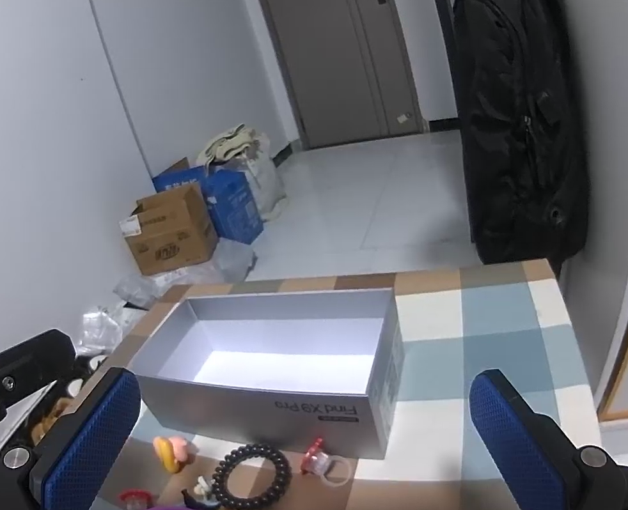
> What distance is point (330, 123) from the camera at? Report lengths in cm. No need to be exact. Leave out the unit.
256
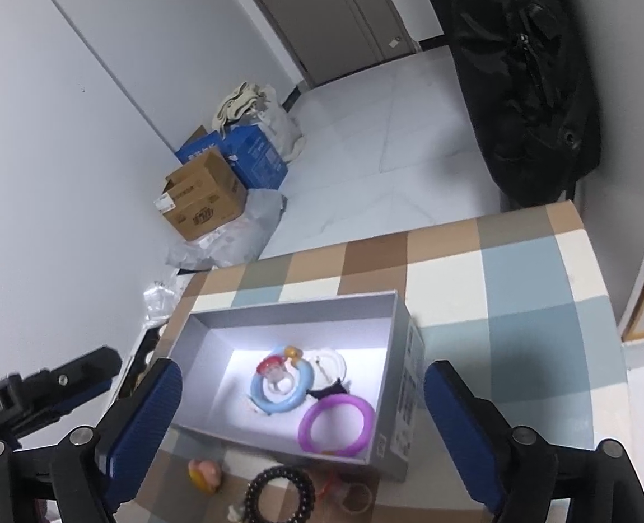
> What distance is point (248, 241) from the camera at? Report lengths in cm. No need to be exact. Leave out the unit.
113
